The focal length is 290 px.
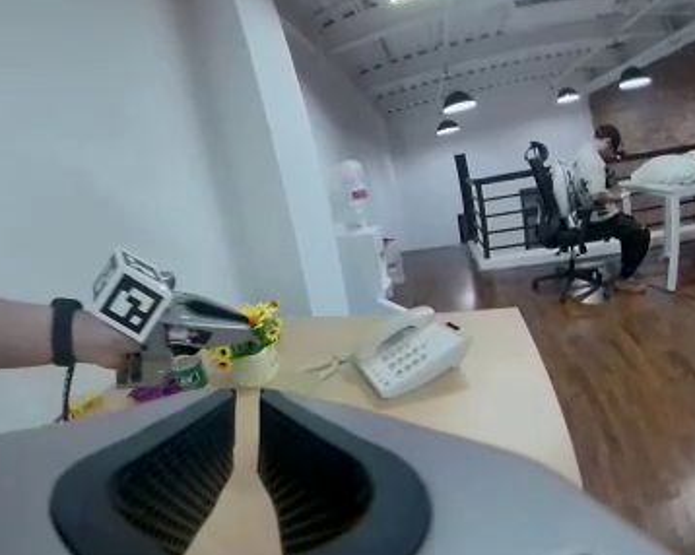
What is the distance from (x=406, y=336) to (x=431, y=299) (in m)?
2.374

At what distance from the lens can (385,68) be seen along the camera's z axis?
4217mm

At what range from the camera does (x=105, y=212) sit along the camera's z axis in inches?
25.55

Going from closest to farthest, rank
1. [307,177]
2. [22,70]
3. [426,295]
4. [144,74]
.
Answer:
1. [22,70]
2. [144,74]
3. [307,177]
4. [426,295]

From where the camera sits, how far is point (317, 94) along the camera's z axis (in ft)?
8.514

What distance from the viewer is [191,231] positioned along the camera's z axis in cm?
98.1

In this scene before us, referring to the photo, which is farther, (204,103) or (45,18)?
(204,103)

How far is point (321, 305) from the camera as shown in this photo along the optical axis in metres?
1.452

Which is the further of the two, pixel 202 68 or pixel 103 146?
pixel 202 68

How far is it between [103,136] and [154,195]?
0.859ft

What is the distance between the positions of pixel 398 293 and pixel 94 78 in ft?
10.151

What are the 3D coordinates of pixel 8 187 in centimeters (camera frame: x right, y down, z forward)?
(-79.0, -21.1, 37.5)

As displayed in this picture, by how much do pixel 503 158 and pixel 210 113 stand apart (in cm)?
556.0

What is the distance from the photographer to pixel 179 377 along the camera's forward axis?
19.21 inches

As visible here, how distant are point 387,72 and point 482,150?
7.377 feet

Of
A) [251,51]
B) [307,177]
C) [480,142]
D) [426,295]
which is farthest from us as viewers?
[480,142]

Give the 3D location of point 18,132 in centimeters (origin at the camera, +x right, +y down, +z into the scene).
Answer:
(-80.1, -36.9, 37.9)

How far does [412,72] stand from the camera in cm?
415.2

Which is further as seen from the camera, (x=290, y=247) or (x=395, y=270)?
(x=395, y=270)

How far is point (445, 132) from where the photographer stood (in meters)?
5.243

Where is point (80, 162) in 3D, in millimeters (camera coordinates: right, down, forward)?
(-736, -330, 562)

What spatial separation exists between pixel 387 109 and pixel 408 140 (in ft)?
2.391

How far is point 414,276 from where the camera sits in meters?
3.779
